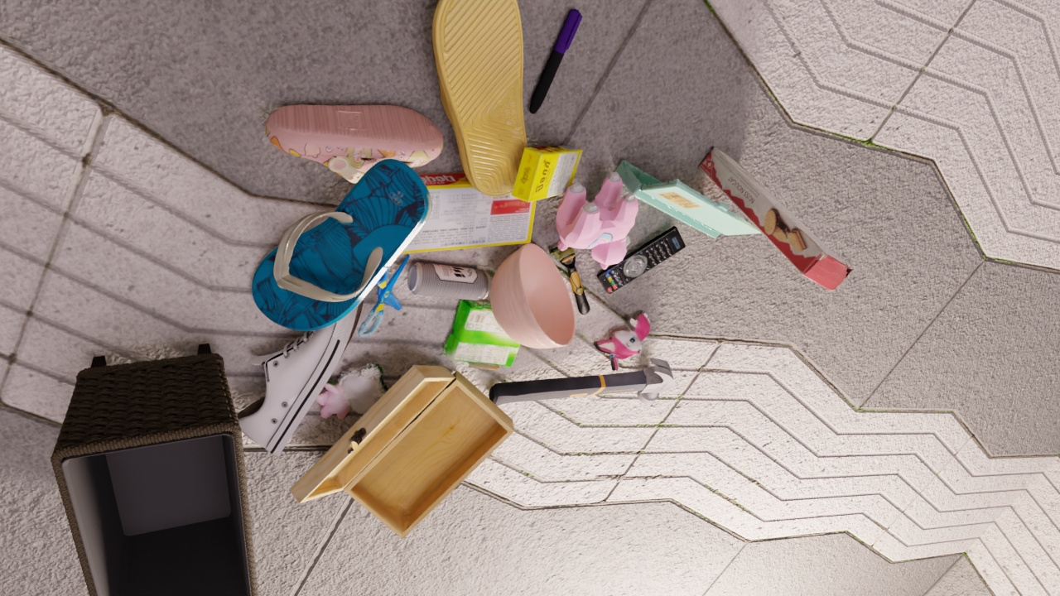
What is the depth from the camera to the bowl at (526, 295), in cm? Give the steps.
Edge pixels: (532, 243), (532, 348)
Real size parallel to the image plane ≈ 14.6 cm
Size in pixels = 348 - 243 = 105 px
Focal length ≈ 760 px
Distance = focal length * real size / size in pixels = 760 * 14.6 / 105 = 105.7 cm
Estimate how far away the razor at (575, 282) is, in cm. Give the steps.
Edge pixels: (555, 245), (588, 313)
Real size parallel to the image plane ≈ 11.2 cm
Size in pixels = sqrt((588 - 555)^2 + (313 - 245)^2) = 76 px
Distance = focal length * real size / size in pixels = 760 * 11.2 / 76 = 112.0 cm
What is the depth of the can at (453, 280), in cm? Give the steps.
Edge pixels: (407, 277), (489, 285)
Real size parallel to the image plane ≈ 11.1 cm
Size in pixels = sqrt((489 - 407)^2 + (285 - 277)^2) = 82 px
Distance = focal length * real size / size in pixels = 760 * 11.1 / 82 = 102.9 cm
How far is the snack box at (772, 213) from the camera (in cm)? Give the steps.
Edge pixels: (704, 158), (841, 283)
Real size parallel to the image plane ≈ 25.3 cm
Size in pixels = sqrt((841 - 704)^2 + (283 - 158)^2) = 185 px
Distance = focal length * real size / size in pixels = 760 * 25.3 / 185 = 103.9 cm
